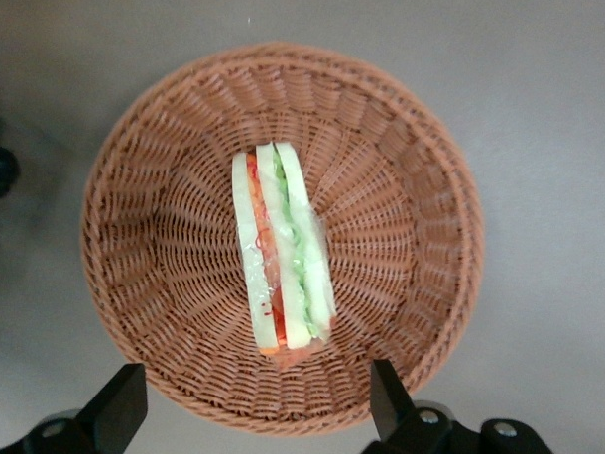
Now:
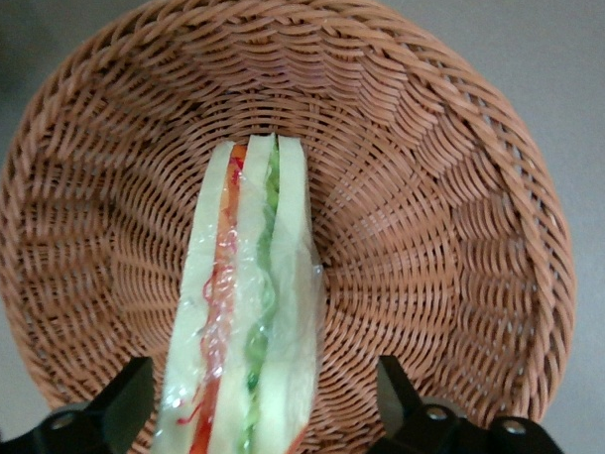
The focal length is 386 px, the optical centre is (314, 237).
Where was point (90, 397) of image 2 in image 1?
[194, 382]
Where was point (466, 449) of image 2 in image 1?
on the gripper
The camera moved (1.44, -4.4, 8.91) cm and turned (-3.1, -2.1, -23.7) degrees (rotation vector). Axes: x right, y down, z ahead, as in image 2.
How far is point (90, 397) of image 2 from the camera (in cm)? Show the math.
Match in image 1: (194, 382)
Lens distortion: small
Corrected for the turn = (194, 382) rotated by (3.1, 2.1, 23.7) degrees = (168, 302)
Disparity in y = 302 - 397 = -95 px
Pixels from centre = 302 - 237 = 65 px
Depth = (focal length × move down - pixels from centre × move ahead) / disparity = (386 × (-4.4) - 65 × 8.91) / (-95) = (-1698.4 - 579.15) / (-95) = -2277.55 / (-95) = 24.0 cm
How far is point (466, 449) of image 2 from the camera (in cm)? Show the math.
Match in image 1: it moves with the camera, so can't triangulate
Estimated depth ≈ 10.0 cm
